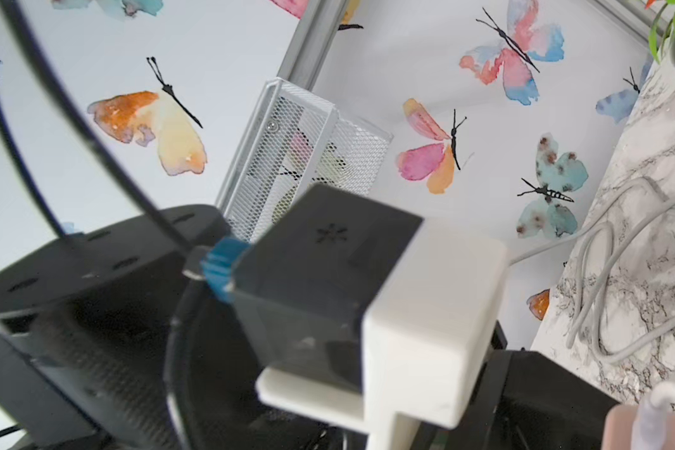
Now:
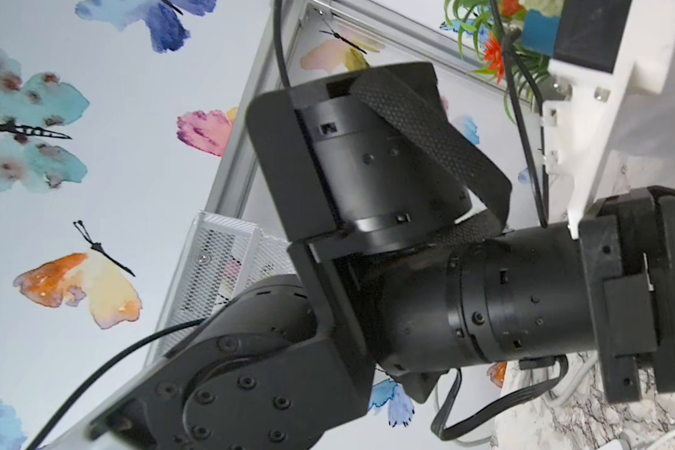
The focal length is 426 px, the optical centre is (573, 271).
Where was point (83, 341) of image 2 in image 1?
[150, 184]
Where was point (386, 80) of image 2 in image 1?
moved
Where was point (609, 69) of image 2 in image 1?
moved
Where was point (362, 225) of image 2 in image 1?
moved
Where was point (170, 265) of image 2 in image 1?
[237, 124]
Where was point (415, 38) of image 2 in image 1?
out of view
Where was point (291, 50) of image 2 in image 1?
out of view
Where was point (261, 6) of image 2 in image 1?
out of view
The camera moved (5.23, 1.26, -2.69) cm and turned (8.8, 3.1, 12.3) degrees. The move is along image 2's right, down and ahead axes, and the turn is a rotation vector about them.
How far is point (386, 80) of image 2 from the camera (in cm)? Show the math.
Match in image 1: it moved, so can't triangulate
Estimated depth ≈ 13.3 cm
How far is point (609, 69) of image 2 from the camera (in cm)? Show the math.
Match in image 1: it moved, so can't triangulate
Estimated depth ≈ 13.4 cm
